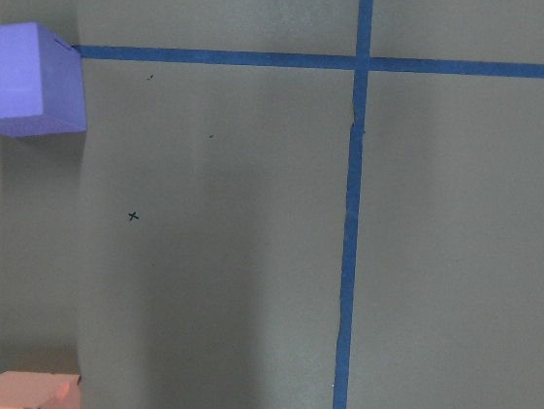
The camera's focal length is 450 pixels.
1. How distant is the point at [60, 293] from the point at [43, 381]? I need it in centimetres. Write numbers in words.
six centimetres
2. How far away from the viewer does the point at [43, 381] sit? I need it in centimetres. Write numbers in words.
thirty-three centimetres
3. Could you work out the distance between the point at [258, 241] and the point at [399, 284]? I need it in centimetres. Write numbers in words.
eleven centimetres
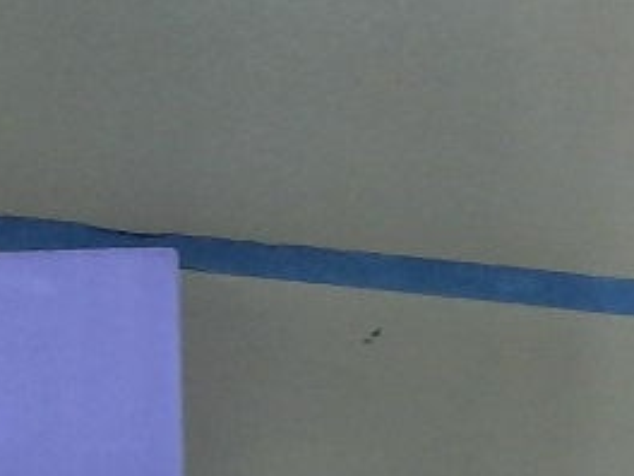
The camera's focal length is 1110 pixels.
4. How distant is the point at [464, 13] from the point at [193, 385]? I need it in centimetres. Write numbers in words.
thirteen centimetres
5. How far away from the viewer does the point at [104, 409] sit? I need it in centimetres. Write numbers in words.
twenty-four centimetres
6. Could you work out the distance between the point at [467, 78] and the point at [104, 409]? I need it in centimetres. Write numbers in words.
fourteen centimetres
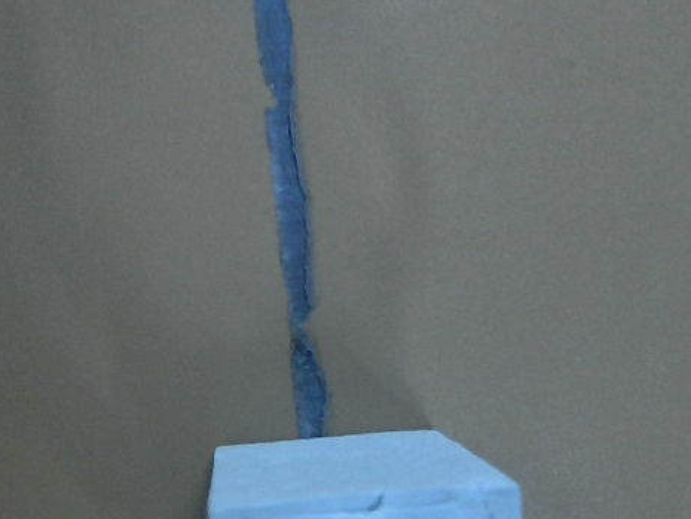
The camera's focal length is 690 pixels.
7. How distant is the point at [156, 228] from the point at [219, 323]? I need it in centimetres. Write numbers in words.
three centimetres
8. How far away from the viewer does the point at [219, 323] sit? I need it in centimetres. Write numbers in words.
eighteen centimetres
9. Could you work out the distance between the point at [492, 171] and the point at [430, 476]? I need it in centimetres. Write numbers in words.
nine centimetres
